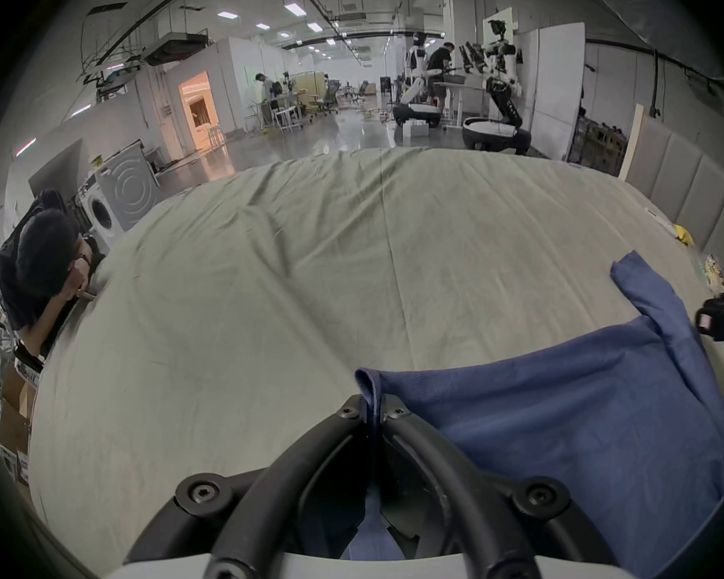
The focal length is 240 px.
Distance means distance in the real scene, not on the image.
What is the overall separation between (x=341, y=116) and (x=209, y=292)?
18.197ft

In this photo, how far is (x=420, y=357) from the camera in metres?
0.191

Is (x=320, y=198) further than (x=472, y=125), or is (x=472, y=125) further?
(x=472, y=125)

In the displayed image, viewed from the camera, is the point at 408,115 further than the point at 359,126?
No

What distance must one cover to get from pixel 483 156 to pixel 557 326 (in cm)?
55.8

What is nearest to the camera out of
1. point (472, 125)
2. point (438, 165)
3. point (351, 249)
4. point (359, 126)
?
point (351, 249)

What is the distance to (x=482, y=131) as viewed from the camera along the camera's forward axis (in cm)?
176.9

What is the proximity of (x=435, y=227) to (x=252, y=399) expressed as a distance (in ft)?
0.986

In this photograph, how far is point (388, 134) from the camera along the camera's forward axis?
9.394ft

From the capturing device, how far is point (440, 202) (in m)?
0.363

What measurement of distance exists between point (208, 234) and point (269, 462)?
0.404 meters

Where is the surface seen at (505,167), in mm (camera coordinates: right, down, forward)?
(366, -321, 488)

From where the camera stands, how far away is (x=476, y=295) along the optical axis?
0.748 ft

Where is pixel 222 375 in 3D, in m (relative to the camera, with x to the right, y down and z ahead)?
(-0.135, 0.082, 0.194)

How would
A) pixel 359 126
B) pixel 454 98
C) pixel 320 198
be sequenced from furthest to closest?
pixel 359 126 > pixel 454 98 > pixel 320 198

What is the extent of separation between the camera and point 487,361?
0.587 feet

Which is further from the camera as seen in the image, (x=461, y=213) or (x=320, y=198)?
(x=320, y=198)

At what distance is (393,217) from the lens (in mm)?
338

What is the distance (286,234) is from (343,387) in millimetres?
245

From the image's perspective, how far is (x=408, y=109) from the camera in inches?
108.12

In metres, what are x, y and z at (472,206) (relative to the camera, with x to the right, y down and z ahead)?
(0.182, -0.139, 0.350)

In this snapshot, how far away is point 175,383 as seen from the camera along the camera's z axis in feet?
0.621

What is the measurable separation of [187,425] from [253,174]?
64.7cm
